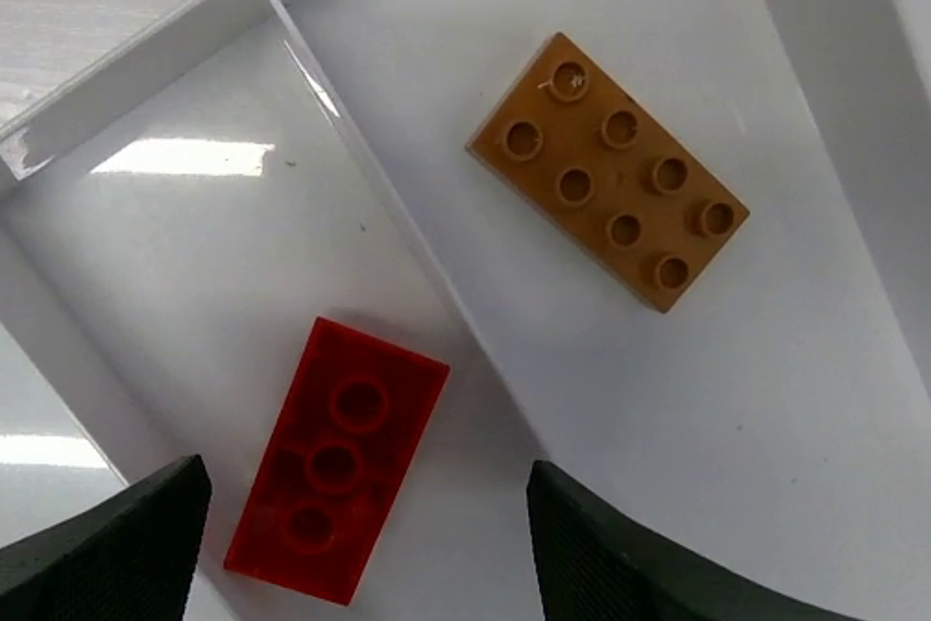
Scanning the photo from top to bottom, which of the red lego at column 361, row 400 or the tan lego at column 569, row 139 would you reach first?
the tan lego
Someone told to hand over the left one of the tan lego at column 569, row 139 and the red lego at column 361, row 400, as seen in this photo, gives the tan lego at column 569, row 139. Was that wrong?
yes
Swiping on a touchscreen showing this image from the red lego at column 361, row 400 straight over to the tan lego at column 569, row 139, would the swipe go left or right?
right
